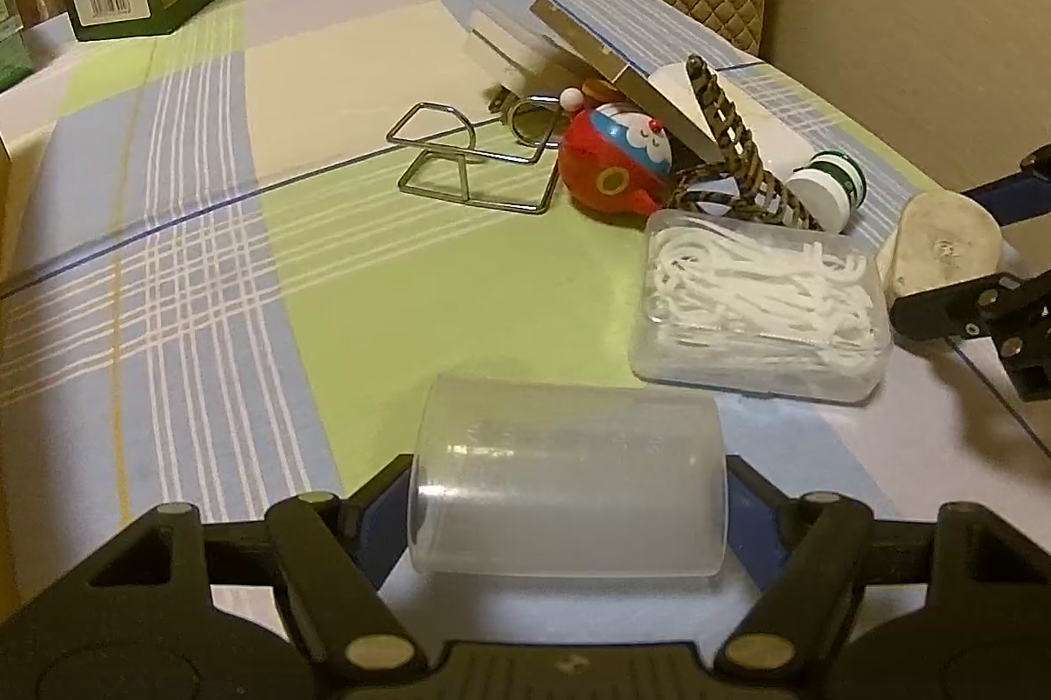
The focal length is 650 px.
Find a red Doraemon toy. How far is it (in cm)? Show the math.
Pixel: (614, 150)
Opposite edges: (559, 145), (671, 152)
Size in pixels = sqrt((671 - 559)**2 + (152 - 145)**2) = 112 px
True size ~ 4.4 cm
Distance from the camera = focal length * true size / size in pixels = 650 * 4.4 / 112 = 25.5 cm
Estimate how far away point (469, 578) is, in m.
0.17
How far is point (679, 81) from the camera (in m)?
0.33
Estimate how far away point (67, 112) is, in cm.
33.2
